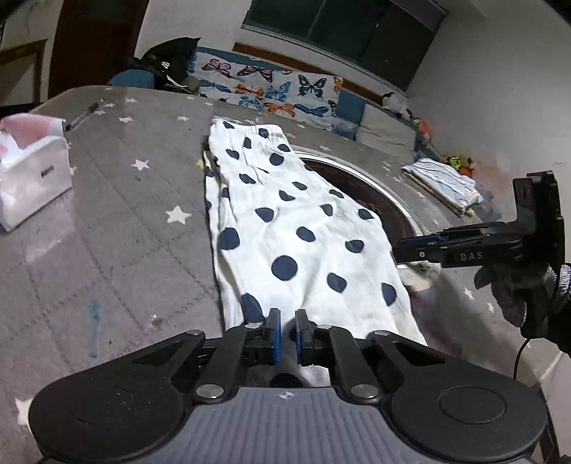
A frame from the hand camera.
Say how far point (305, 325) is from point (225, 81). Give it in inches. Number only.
68.9
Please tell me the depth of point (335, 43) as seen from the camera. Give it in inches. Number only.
77.8
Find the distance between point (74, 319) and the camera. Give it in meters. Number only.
0.112
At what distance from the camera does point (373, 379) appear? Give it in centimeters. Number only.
6.4
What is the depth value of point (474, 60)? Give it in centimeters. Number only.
149.5
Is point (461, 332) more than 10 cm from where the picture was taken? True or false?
True.
